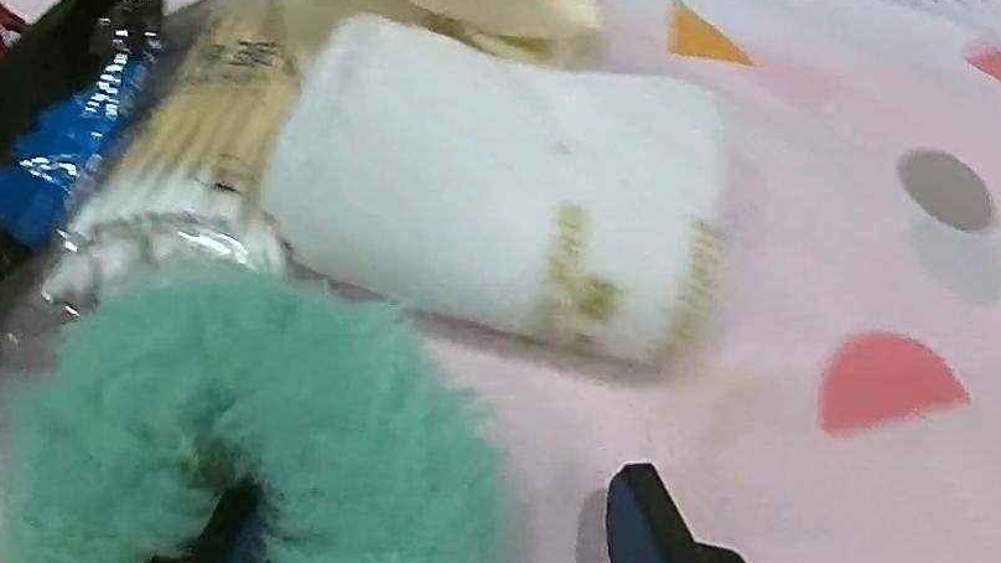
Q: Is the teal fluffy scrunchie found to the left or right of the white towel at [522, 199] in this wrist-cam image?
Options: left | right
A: left
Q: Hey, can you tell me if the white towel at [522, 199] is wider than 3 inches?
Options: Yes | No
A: No
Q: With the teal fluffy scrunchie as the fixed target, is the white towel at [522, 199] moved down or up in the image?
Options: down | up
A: down
